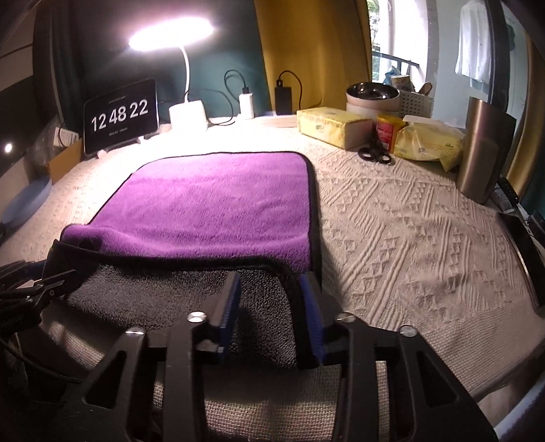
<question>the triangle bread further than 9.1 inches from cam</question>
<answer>I don't see any triangle bread in this image.</answer>
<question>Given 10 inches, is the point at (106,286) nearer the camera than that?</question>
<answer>yep</answer>
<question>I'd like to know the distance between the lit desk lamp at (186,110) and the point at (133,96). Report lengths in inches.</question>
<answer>approximately 7.6 inches</answer>
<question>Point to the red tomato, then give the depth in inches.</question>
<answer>The camera can't see the red tomato from here.</answer>
